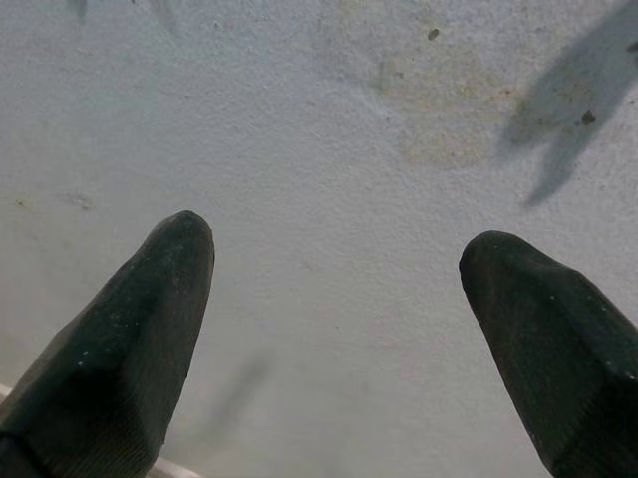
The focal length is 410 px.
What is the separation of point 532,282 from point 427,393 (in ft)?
0.79

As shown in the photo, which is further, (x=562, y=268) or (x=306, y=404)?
(x=306, y=404)

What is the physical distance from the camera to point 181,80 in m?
0.20

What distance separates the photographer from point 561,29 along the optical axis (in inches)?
5.43

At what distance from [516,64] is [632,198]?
7.3 centimetres

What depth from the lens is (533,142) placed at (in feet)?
0.54

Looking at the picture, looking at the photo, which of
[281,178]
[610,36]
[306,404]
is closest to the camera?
[610,36]

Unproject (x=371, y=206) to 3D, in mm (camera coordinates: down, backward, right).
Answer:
(-15, -209, 28)

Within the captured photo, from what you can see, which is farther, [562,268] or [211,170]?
[211,170]

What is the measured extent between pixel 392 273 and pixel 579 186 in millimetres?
102

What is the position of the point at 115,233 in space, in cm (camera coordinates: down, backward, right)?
(-0.1, -31.1, -15.6)

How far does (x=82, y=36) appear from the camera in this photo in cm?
20.9

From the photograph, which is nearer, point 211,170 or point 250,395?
point 211,170

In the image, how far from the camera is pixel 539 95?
0.500 feet

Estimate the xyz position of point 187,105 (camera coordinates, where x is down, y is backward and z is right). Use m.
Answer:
(-0.069, -0.212, -0.068)

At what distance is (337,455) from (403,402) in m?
0.15

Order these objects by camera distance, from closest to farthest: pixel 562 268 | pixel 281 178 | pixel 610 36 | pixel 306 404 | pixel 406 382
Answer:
pixel 562 268 → pixel 610 36 → pixel 281 178 → pixel 406 382 → pixel 306 404

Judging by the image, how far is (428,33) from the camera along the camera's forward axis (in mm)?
154

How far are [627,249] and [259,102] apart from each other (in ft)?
0.59

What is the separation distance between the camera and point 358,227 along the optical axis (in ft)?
0.72

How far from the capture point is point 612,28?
133 millimetres

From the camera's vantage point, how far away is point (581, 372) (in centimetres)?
6.1

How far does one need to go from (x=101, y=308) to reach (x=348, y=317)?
0.715 feet
